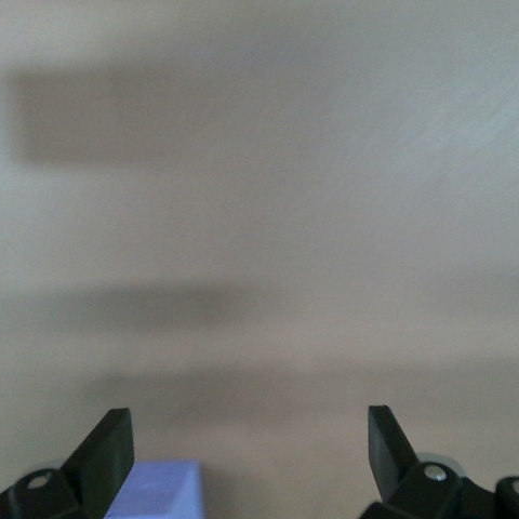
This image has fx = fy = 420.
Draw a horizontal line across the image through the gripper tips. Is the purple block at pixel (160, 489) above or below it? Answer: below
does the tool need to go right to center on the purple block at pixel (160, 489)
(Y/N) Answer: N
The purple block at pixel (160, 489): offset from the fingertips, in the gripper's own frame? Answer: 2.7 in left / 4.2 in down / 4.1 in forward
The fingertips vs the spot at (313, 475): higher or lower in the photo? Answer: higher
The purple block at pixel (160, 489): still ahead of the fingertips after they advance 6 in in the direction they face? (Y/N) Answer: N
